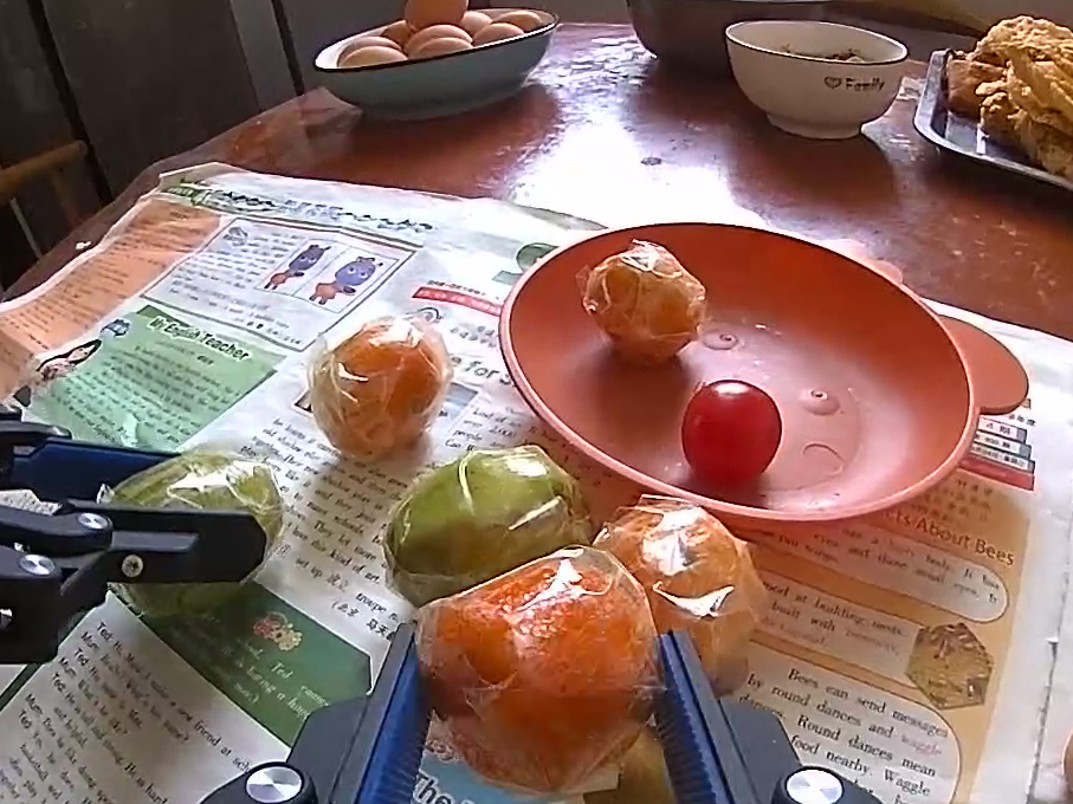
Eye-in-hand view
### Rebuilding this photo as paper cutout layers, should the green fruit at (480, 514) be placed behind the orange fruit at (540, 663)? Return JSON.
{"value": "yes"}

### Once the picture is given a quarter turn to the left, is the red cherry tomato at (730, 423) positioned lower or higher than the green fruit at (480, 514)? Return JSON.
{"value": "higher"}

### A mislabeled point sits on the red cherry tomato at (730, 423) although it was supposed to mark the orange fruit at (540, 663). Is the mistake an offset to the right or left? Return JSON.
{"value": "right"}

